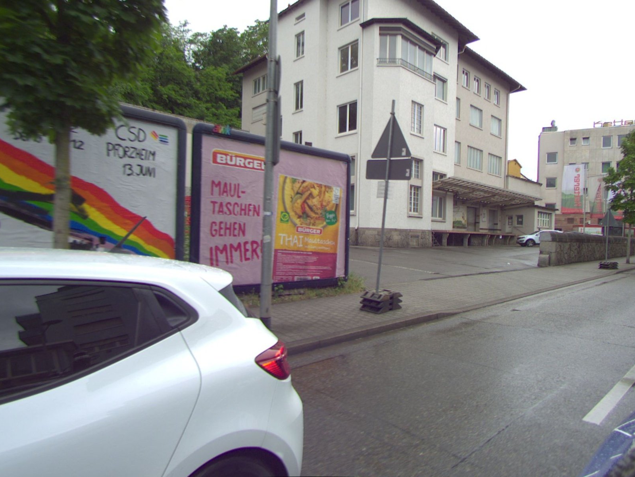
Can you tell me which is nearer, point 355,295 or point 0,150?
point 0,150

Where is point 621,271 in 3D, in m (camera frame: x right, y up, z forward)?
(13.11, -1.35, 17.24)

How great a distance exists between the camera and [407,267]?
1422 centimetres

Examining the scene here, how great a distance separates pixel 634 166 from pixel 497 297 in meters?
18.6

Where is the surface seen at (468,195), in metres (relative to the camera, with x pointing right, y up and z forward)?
(14.34, 3.95, 37.76)

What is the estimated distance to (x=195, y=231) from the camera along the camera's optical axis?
6.51m

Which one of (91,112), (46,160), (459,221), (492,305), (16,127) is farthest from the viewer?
(459,221)

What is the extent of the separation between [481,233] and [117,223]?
3476 cm

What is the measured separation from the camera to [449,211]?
34021mm

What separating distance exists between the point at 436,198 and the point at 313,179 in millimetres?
27458

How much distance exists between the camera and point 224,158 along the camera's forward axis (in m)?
6.90

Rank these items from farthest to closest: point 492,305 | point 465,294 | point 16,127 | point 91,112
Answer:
point 465,294, point 492,305, point 91,112, point 16,127

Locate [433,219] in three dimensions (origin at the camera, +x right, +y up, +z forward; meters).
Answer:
(9.46, 1.52, 32.18)

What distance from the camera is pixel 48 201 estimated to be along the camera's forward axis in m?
5.19

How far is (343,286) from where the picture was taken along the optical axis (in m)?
9.02

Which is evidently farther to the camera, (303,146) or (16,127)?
(303,146)

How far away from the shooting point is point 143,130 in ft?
19.6

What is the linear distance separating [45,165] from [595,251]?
27.4 m

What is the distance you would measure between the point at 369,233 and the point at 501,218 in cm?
2567

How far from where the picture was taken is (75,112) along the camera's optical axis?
375cm

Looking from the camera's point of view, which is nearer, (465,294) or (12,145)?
(12,145)

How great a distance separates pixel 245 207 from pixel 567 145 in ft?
198

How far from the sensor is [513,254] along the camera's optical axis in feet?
74.6
